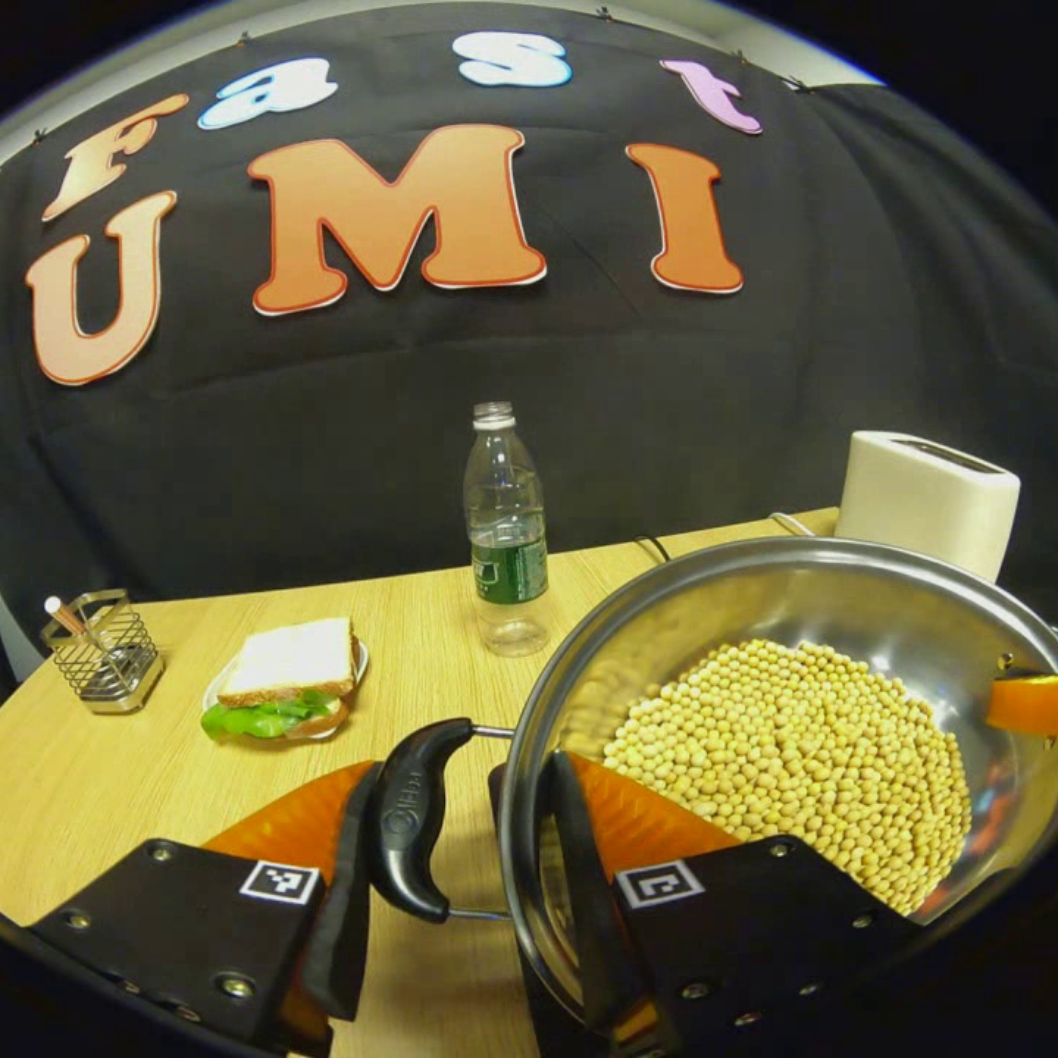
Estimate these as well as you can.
The physical width of the bottle comes out to 5.4 centimetres.
Comparing how far the bottle and the black handle at (x=412, y=795) are from the camera, the nearer is the black handle.
